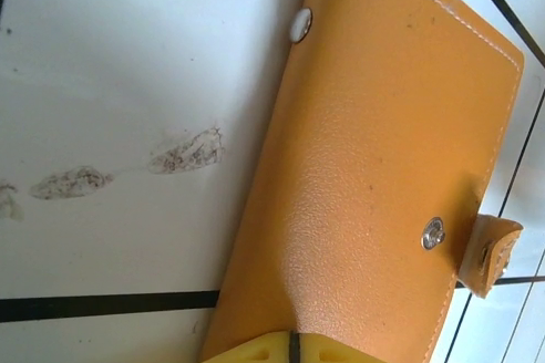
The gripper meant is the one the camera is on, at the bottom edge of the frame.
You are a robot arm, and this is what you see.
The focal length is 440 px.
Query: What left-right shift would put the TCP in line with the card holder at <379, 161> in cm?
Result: 1.8 cm to the right
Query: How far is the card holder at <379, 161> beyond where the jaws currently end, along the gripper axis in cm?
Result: 1.8 cm
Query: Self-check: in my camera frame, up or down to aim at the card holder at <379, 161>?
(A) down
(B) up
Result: (B) up
